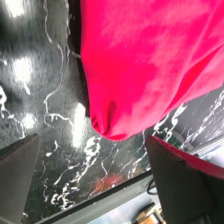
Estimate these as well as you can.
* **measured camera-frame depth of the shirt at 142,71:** 6.1 in
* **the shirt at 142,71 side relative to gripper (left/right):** right
